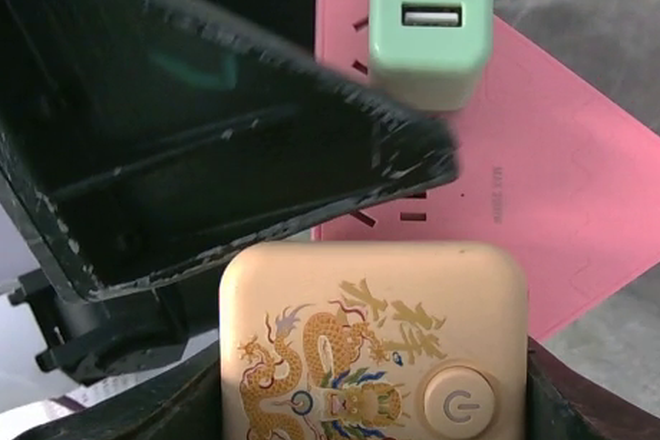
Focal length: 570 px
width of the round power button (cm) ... 1.3
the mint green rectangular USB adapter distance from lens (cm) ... 11.8
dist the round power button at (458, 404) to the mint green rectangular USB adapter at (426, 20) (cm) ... 7.8
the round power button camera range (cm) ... 9.9
